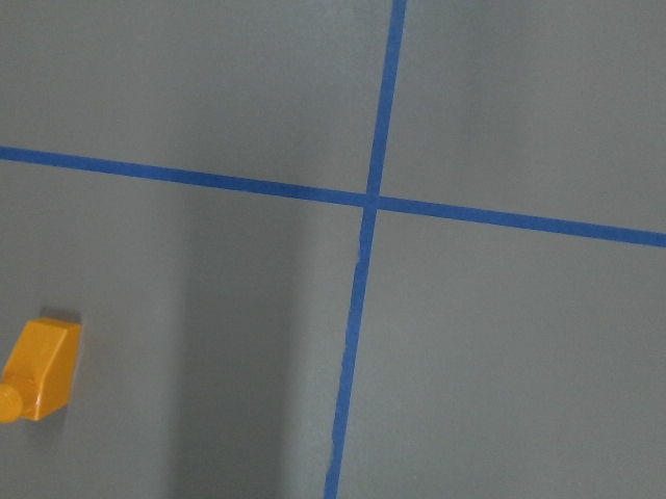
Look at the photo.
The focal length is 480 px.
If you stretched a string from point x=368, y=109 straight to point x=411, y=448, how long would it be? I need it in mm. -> Straight line: 253 millimetres.
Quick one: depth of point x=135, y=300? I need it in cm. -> Roughly 36 centimetres from the viewpoint.
